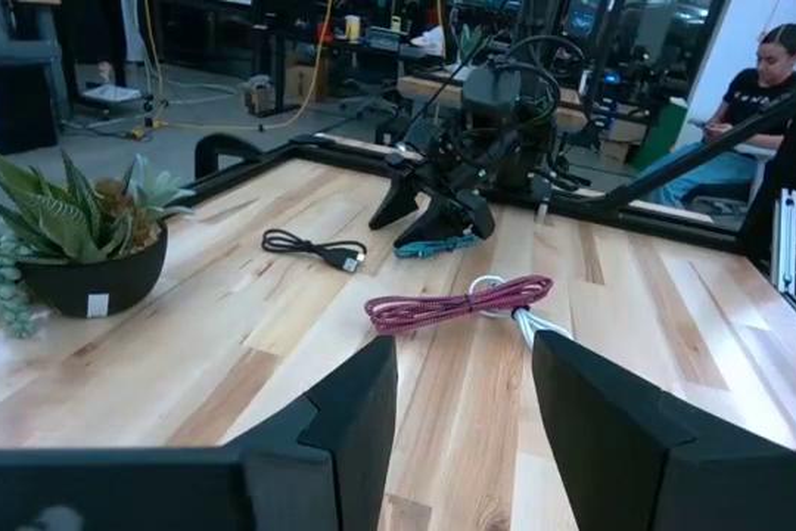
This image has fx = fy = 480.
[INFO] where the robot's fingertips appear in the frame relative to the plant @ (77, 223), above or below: below
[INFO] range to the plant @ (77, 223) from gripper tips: 30.8 cm
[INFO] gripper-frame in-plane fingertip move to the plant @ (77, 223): left by 23.3 cm; down by 2.1 cm
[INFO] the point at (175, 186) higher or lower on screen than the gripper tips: higher
